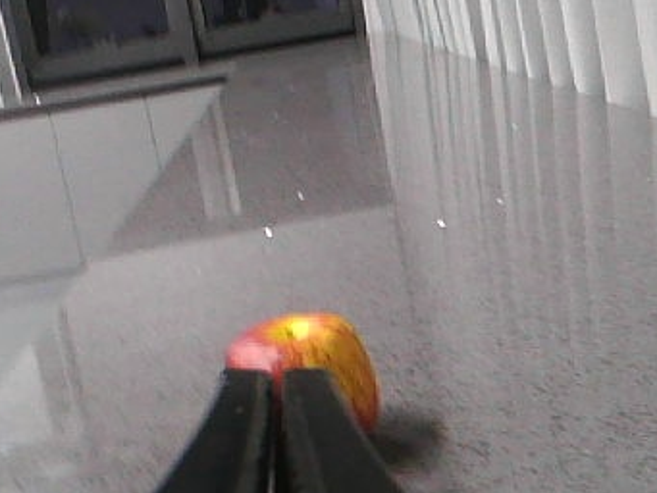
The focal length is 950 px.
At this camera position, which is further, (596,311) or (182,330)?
(182,330)

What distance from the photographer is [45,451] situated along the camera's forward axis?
52.6 centimetres

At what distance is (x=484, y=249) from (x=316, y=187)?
38.9 cm

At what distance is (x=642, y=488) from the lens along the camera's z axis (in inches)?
15.71

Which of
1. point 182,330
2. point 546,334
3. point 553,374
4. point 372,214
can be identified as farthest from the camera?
point 372,214

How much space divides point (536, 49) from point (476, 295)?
1.191m

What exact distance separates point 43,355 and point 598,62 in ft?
3.365

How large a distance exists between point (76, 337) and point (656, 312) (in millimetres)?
411

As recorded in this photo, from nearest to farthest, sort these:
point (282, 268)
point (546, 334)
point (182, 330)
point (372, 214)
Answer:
point (546, 334)
point (182, 330)
point (282, 268)
point (372, 214)

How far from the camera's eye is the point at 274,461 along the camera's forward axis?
0.106m

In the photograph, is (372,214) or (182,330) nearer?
(182,330)

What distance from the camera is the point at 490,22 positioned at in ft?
6.693

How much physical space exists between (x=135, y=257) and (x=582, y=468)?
0.602 meters

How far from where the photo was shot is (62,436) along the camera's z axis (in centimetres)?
54.3

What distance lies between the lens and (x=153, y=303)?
76.9 centimetres

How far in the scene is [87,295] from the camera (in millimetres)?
826

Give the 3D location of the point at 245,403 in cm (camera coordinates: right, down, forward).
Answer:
(-1.0, 1.8, 11.2)

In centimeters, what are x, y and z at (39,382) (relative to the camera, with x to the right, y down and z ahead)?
(-19.4, 9.1, 63.4)

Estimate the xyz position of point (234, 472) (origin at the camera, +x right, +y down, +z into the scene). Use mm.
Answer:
(-9, 23, 96)

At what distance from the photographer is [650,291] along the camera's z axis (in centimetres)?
61.5

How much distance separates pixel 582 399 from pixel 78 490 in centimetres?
25.4

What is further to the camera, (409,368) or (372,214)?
(372,214)

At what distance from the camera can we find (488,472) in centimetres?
42.9
